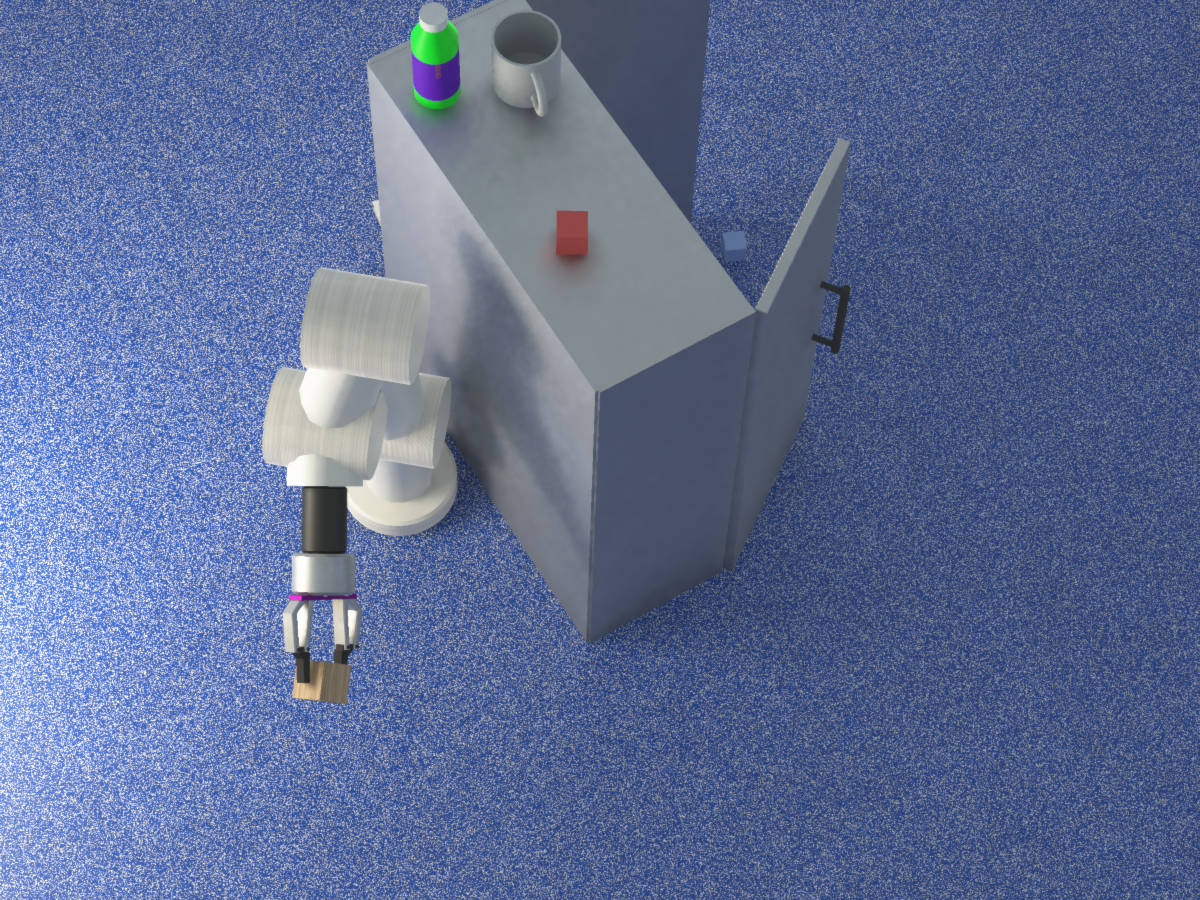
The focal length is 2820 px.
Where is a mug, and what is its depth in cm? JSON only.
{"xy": [526, 59], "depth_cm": 308.9}
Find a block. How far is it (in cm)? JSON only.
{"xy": [734, 246], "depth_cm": 367.6}
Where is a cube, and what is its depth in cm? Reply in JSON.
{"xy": [324, 683], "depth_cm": 313.7}
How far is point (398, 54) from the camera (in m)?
3.093
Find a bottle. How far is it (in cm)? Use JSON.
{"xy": [435, 58], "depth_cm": 297.9}
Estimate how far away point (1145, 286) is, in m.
3.692
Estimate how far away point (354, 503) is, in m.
3.476
